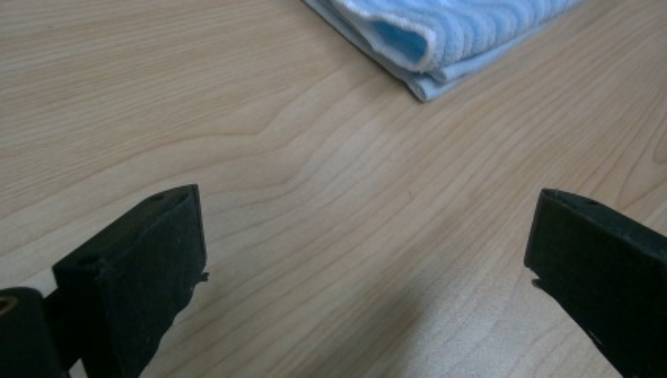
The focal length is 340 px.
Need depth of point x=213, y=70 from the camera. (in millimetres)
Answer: That's 152 mm.
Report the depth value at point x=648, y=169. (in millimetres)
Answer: Depth: 177 mm.
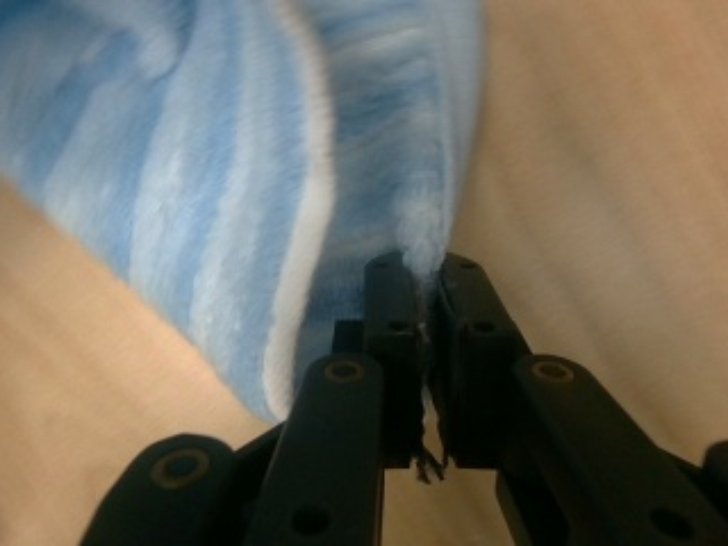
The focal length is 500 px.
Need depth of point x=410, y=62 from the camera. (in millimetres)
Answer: That's 89 mm.
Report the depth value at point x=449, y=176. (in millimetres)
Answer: Depth: 91 mm.
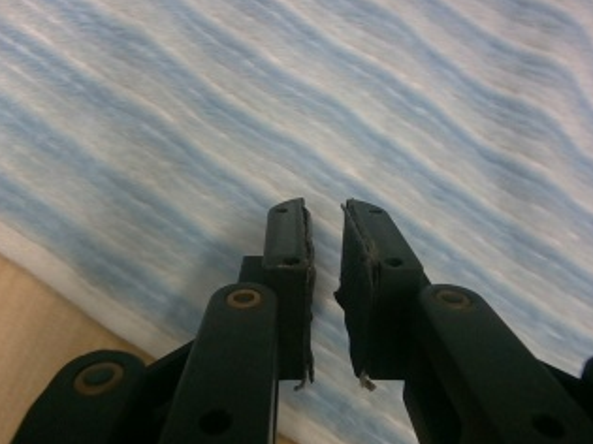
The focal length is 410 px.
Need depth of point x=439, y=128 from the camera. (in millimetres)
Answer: That's 154 mm.
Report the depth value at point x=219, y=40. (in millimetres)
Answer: Depth: 143 mm.
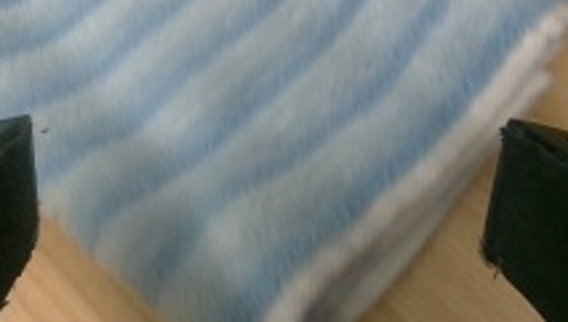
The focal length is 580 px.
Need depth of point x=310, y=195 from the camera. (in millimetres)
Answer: That's 141 mm.
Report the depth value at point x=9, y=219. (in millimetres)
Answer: Depth: 80 mm.
